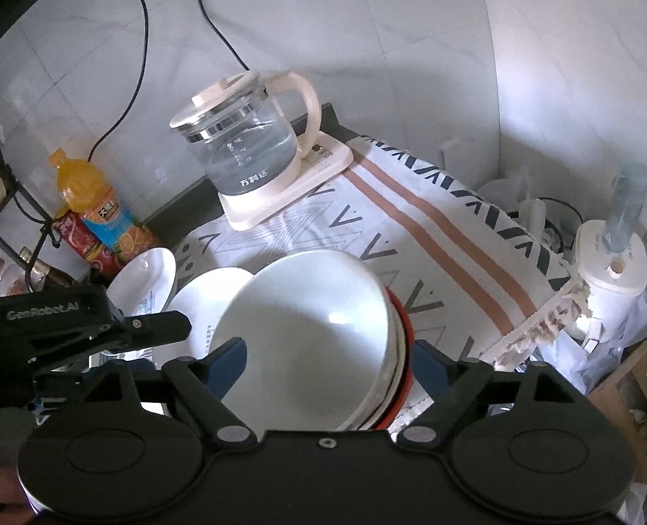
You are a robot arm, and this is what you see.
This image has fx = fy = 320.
The camera is separated from the surface at (75, 151) by 41.3 centimeters.
From the camera's viewpoint, the closer of the surface at (125, 230) and the surface at (270, 91) is the surface at (270, 91).
The estimated depth of the surface at (280, 261) from the camera is 25.3 centimeters.
